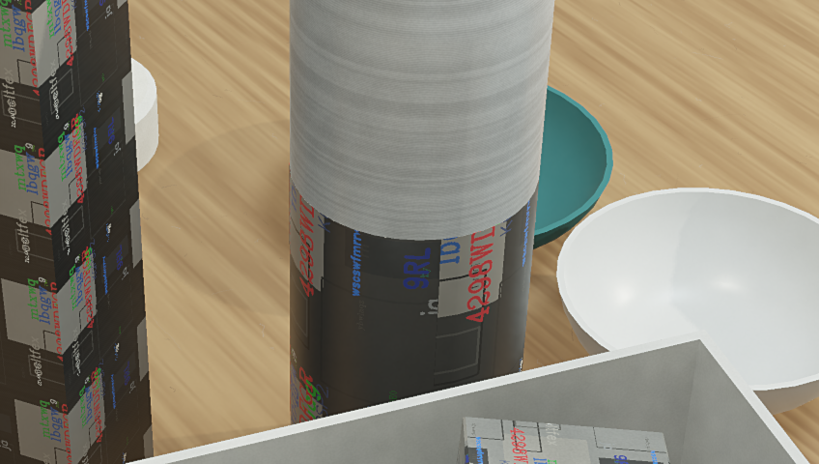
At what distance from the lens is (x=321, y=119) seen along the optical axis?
66.3 centimetres

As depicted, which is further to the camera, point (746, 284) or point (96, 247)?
point (746, 284)

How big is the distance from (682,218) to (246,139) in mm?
227

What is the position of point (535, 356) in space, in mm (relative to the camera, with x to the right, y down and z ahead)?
(54, 54, 869)

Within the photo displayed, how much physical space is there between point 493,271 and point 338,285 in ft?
0.176

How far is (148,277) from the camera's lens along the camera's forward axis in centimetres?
90.4

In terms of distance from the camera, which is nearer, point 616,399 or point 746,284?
point 616,399

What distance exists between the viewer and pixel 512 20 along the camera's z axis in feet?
2.090

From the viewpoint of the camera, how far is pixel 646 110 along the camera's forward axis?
1029 mm

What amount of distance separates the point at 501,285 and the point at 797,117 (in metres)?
0.373

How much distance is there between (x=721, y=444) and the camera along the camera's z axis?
2.272 ft

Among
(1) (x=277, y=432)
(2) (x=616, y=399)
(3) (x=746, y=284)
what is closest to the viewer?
(1) (x=277, y=432)

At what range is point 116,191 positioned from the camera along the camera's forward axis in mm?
689

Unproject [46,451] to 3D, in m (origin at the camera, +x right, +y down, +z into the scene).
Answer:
(-0.128, 0.078, 0.710)

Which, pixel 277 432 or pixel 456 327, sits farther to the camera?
pixel 456 327

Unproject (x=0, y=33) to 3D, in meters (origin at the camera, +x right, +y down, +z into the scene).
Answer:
(-0.124, -0.060, 0.609)

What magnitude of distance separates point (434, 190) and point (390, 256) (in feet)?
0.101

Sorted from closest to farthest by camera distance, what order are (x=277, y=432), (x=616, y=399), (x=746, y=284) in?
(x=277, y=432)
(x=616, y=399)
(x=746, y=284)

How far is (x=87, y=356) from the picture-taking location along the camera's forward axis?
0.699 meters

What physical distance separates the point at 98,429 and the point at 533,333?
23.0 centimetres

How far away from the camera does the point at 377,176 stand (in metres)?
0.662

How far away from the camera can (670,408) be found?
0.708 m

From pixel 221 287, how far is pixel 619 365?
0.871ft
